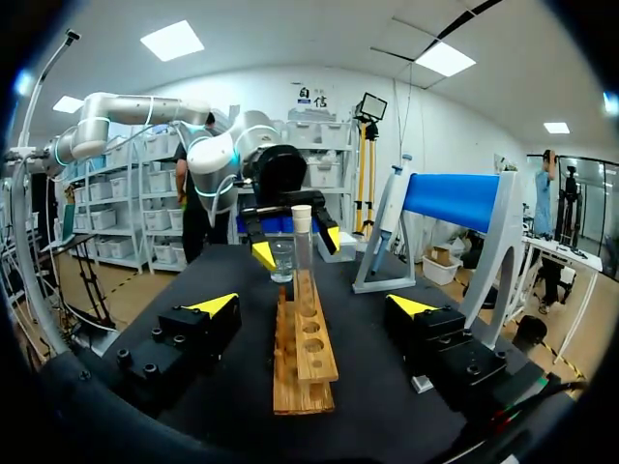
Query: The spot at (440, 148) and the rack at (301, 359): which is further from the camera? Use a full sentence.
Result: For the spot at (440, 148) versus the rack at (301, 359), the deeper object is the spot at (440, 148).
